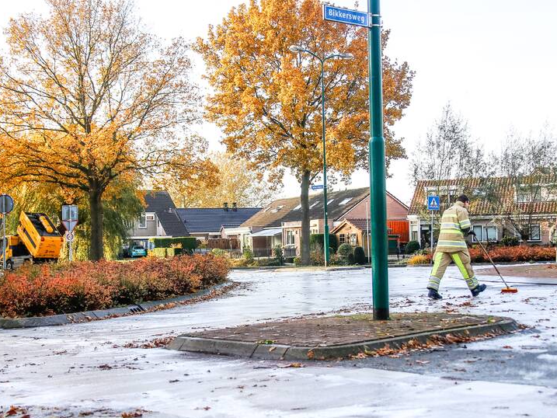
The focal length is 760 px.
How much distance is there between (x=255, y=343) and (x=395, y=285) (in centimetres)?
1273

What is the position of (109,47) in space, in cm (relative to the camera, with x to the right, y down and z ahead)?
(-742, -706, 3367)

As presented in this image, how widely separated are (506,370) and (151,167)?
2732 cm

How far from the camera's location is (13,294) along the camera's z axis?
47.7ft

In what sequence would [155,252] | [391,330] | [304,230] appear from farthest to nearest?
[155,252] > [304,230] > [391,330]

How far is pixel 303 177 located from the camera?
4057 centimetres

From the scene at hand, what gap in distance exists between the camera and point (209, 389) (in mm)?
6636

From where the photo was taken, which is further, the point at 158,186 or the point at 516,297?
the point at 158,186

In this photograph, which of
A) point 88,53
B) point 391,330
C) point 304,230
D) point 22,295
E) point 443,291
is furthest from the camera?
point 304,230

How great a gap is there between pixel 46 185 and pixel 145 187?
211 inches

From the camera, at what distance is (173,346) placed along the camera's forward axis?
9.36 meters

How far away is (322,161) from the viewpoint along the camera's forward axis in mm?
38012

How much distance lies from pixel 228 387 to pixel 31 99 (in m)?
27.6

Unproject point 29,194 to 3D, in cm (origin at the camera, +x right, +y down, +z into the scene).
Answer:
(-1329, -76, 4095)

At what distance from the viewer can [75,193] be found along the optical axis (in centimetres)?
3470

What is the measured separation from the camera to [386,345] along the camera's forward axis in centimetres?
829

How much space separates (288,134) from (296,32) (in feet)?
16.5

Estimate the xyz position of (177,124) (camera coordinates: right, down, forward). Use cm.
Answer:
(-438, -365, 3320)

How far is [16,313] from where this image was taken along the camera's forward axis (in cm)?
1439

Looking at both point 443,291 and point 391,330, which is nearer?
point 391,330

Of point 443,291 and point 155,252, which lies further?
point 155,252

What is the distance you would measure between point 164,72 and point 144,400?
2843 centimetres

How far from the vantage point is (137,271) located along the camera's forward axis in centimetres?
1832
